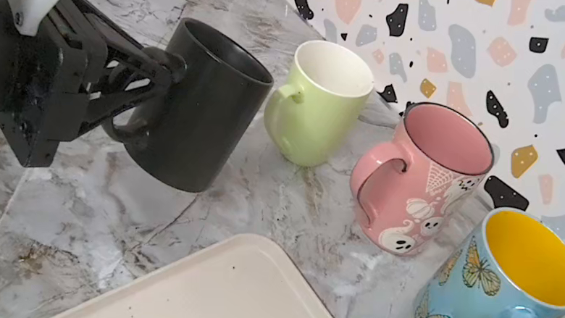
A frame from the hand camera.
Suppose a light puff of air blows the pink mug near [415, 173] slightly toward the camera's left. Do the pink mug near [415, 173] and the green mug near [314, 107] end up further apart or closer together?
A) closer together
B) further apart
A
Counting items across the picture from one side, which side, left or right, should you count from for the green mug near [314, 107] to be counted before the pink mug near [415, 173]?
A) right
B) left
B
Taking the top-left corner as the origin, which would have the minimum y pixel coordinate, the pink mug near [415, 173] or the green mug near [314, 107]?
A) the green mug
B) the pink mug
A
